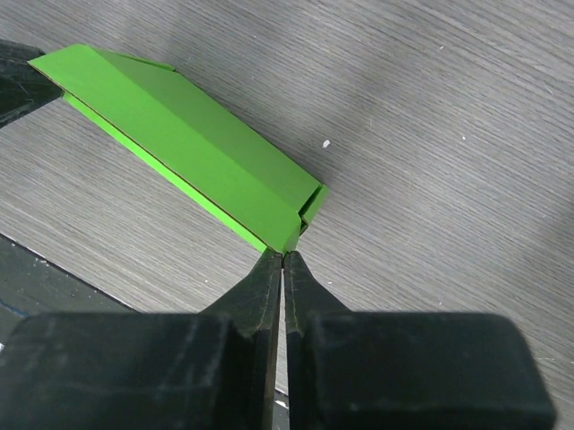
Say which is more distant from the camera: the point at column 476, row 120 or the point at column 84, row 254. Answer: the point at column 84, row 254
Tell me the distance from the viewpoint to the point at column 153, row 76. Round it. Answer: 7 inches
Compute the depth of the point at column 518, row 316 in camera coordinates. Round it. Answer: 9 inches
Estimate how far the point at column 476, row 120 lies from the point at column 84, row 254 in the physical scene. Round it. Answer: 12 inches
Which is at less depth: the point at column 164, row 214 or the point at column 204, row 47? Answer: the point at column 204, row 47
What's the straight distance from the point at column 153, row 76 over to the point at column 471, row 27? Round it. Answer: 7 inches
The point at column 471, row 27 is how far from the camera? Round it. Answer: 8 inches
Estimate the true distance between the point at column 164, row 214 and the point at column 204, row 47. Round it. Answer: 5 inches
